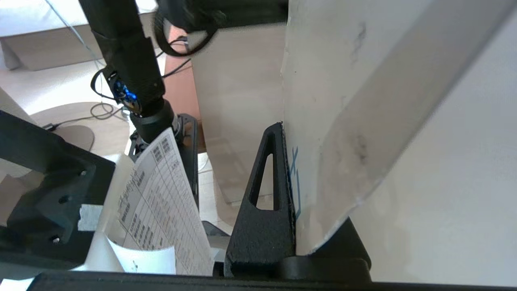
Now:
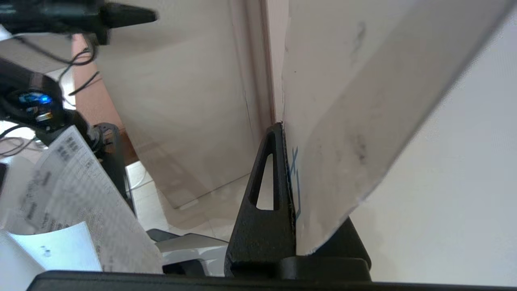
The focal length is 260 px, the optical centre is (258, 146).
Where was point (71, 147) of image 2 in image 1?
[164, 148]
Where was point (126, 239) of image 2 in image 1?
[190, 242]
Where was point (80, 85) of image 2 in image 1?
[170, 70]
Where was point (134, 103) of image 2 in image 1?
[215, 98]
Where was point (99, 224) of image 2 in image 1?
[172, 226]
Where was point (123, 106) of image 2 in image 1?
[205, 100]
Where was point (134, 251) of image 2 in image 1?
[194, 255]
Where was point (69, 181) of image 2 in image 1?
[157, 182]
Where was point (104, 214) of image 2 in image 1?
[177, 215]
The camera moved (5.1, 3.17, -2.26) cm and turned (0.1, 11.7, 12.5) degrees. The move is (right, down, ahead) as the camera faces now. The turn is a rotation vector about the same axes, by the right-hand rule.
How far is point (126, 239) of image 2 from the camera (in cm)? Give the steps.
In image 1: (190, 242)
Lens distortion: small
Without the rotation = (190, 242) rotated by (-0.1, -11.7, -12.5) degrees = (155, 269)
Shift in y = 269 − 239 = 30 px
Pixels from centre = 269 − 146 = 123 px
Depth = (focal length × move down − pixels from centre × move ahead) / shift = (260 × 3.17 − 123 × (-2.26)) / 30 = (824.2 − (-277.98)) / 30 = 1102.18 / 30 = 36.7 cm
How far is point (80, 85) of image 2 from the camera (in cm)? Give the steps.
In image 1: (170, 70)
Lens distortion: small
Without the rotation = (170, 70) rotated by (-0.1, -11.7, -12.5) degrees = (89, 92)
Shift in x = 89 − 80 = 9 px, too small to triangulate
Depth ≈ 89.5 cm
